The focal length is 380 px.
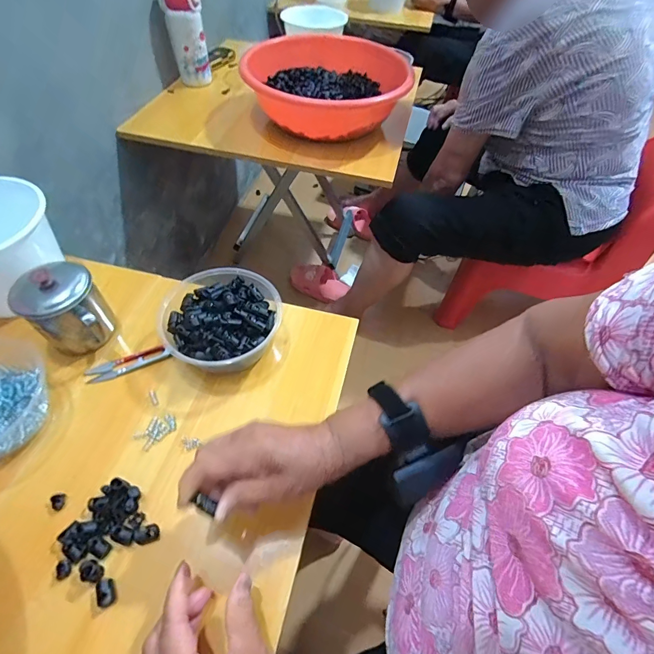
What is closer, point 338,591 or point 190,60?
point 338,591

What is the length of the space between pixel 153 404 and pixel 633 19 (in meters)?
0.947

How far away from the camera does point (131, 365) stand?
0.464 metres

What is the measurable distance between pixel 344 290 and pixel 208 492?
964 millimetres

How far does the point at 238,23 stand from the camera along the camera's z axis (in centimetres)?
123.7

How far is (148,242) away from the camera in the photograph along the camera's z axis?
110.0cm

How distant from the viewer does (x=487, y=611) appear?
21.8 cm

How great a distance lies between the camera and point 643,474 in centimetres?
17.1

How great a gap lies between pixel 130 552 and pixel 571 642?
35.0 centimetres

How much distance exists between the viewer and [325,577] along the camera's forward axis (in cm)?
75.6

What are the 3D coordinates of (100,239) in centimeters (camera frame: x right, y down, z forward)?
(-51.7, -19.9, 86.3)

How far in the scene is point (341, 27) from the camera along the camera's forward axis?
0.921m

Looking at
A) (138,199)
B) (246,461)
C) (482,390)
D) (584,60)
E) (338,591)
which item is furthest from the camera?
(138,199)

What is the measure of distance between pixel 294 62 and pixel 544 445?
0.953 meters

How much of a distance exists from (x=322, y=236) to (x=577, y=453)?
1.281 meters

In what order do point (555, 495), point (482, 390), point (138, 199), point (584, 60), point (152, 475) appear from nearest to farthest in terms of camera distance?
point (555, 495) < point (482, 390) < point (152, 475) < point (584, 60) < point (138, 199)

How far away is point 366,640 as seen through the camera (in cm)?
68.8

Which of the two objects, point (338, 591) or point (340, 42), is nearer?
point (338, 591)

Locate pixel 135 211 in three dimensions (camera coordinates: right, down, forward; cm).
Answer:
(-53.8, -32.3, 106.3)

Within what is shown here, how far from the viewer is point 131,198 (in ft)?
3.478

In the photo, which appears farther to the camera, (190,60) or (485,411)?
(190,60)

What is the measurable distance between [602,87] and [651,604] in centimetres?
80.3

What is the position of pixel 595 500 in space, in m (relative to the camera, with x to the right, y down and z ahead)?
(0.126, 0.081, 0.178)
